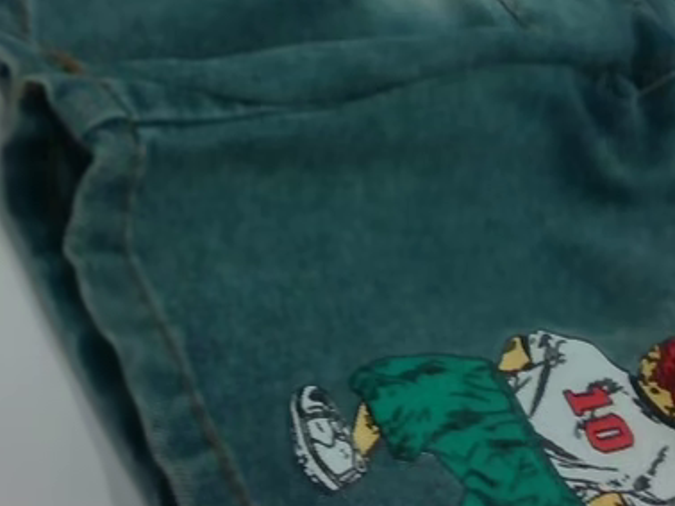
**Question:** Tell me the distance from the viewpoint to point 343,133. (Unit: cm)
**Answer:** 30.5 centimetres

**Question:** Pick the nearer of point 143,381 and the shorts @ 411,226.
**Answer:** point 143,381

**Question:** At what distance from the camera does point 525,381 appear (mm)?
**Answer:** 302 millimetres

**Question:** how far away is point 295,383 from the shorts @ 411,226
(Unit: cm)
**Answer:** 8.2 centimetres

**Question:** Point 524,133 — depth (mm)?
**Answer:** 363 millimetres

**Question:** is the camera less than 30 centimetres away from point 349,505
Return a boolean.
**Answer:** true

